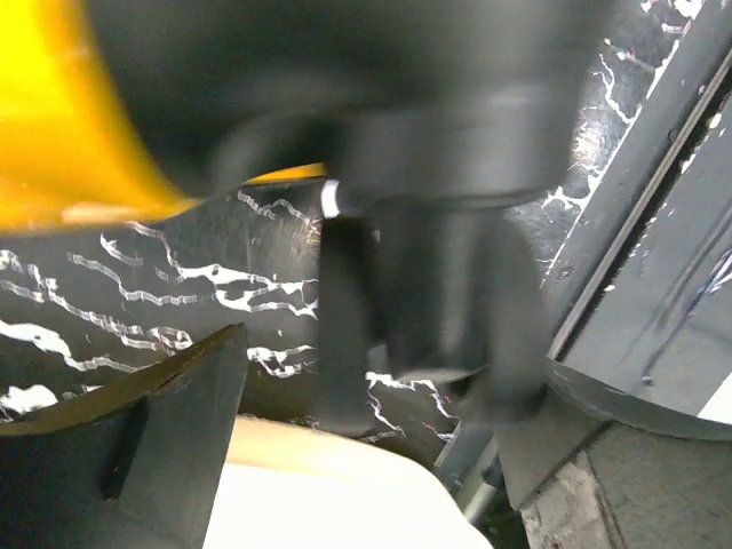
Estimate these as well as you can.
- Estimate the camera's range to the spot at pixel (575, 320). [cm]
- ~30.6cm
- Report the depth value at the spot at pixel (458, 273). [cm]
- ~8.6cm
- What's the camera's distance to the spot at pixel (66, 273) in cm?
- ~28.0cm
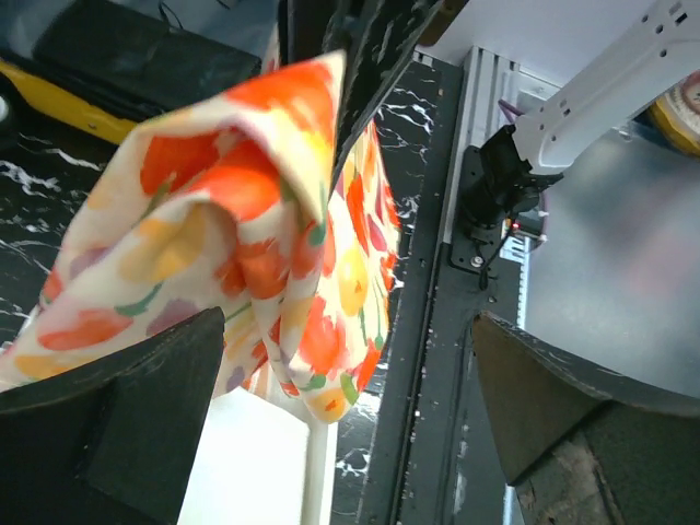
- Estimate the camera's range to the spot at pixel (142, 405). [cm]
- ~9.2cm
- Report the depth value at the spot at pixel (584, 188). [cm]
- ~67.4cm
- What's the camera's distance to the spot at pixel (555, 401) in cm?
- ~8.9cm
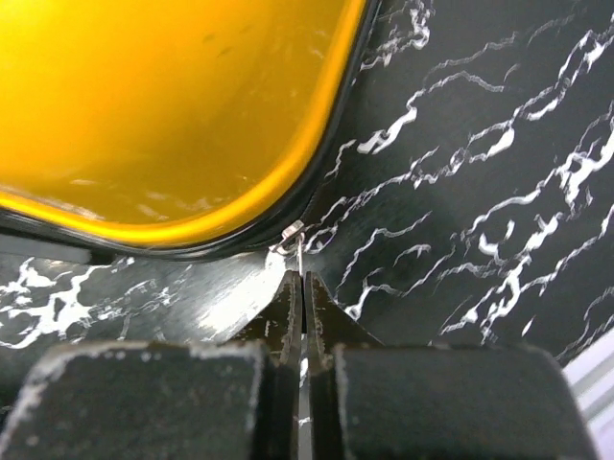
- Estimate the camera's range to the spot at pixel (600, 186). [cm]
- ~27.0cm
- Report the depth value at the spot at pixel (340, 231). [cm]
- ~27.0cm
- What's the camera's distance to the spot at pixel (539, 300) in cm?
- ~26.2cm
